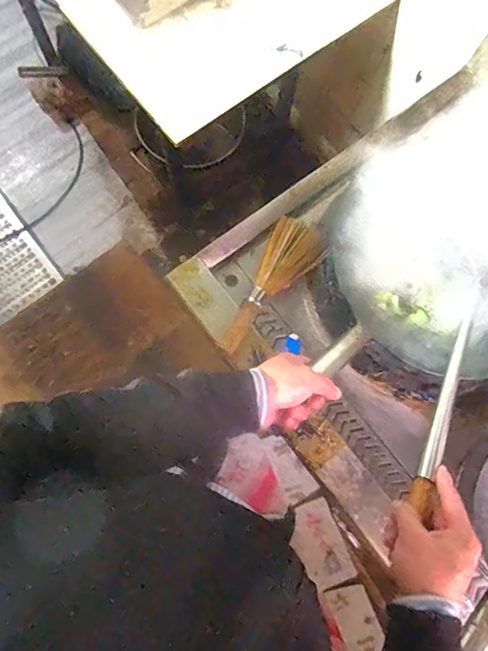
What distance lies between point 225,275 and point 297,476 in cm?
83.9

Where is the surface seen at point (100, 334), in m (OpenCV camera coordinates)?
(-0.476, 0.030, 1.585)

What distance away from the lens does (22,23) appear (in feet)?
5.682

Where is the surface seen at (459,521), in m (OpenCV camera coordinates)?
(0.221, 0.201, 0.490)

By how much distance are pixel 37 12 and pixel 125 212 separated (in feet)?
2.354

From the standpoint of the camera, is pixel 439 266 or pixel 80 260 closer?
pixel 439 266

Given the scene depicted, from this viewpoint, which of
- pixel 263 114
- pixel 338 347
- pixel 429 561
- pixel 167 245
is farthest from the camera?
pixel 167 245

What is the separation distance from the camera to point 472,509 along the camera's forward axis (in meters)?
0.748

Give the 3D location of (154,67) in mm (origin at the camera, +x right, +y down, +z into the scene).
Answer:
(-184, -530, 986)

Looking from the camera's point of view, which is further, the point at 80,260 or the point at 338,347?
the point at 80,260

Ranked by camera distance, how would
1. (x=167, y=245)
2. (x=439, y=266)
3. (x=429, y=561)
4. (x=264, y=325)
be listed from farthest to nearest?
(x=167, y=245)
(x=264, y=325)
(x=439, y=266)
(x=429, y=561)

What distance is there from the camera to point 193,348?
1532 millimetres

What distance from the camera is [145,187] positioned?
167.4cm

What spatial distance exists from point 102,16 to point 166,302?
819mm

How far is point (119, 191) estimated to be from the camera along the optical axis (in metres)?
1.725

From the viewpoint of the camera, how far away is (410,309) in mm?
772

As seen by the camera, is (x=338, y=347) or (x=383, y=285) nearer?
(x=338, y=347)

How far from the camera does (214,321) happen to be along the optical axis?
0.816m

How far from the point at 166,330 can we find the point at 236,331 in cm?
81.5

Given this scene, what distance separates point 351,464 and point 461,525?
293mm

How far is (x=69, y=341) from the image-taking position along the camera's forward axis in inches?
62.51

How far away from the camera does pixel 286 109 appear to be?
4.873ft

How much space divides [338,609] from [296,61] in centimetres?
148.1
